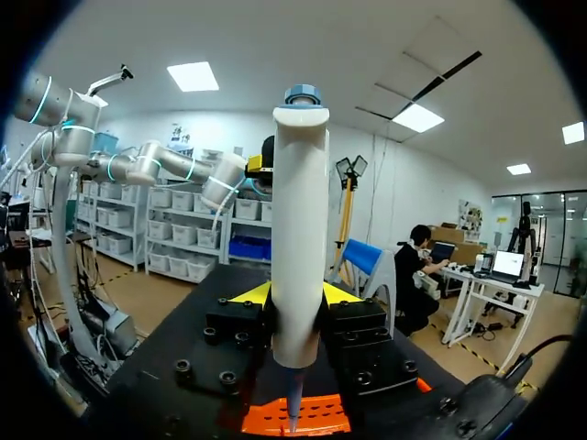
- Camera-to-spot at x=372, y=125 range?
- Its depth is about 2.68 metres.
- What's the distance from my viewpoint to the spot at x=139, y=242?
- It's about 2.16 metres away.
- Is the spot at x=237, y=114 farther from the camera than the spot at x=393, y=74, or is it the other way around?
- That's the spot at x=237, y=114.
- Need depth of the spot at x=138, y=173 from the camera.
- Maybe 0.55 metres.
- Quick one: depth of the spot at x=347, y=130?
- Looks like 2.89 metres.
- How far away from the viewer does the spot at x=272, y=60 sit?
- Roughly 1.55 metres from the viewpoint.
